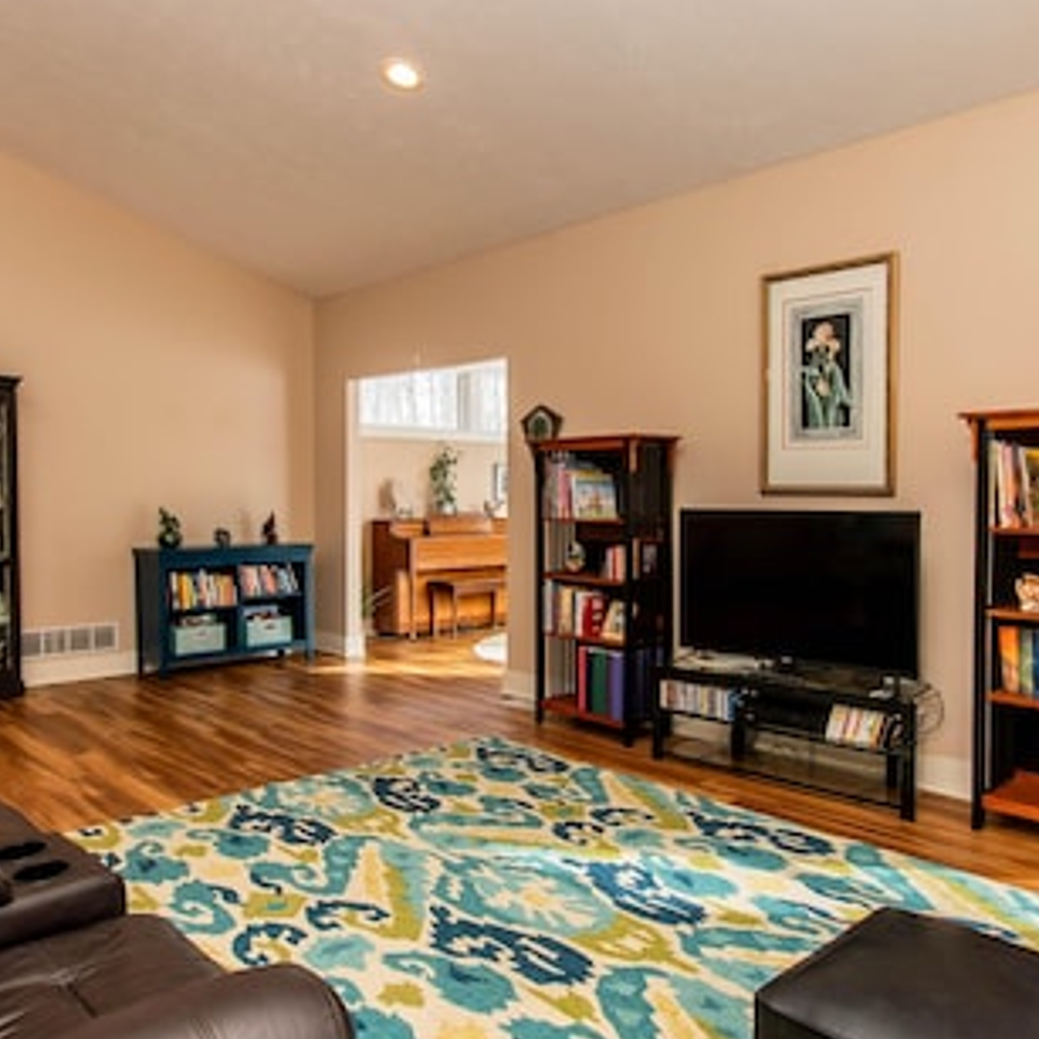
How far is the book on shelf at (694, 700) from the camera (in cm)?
456.6
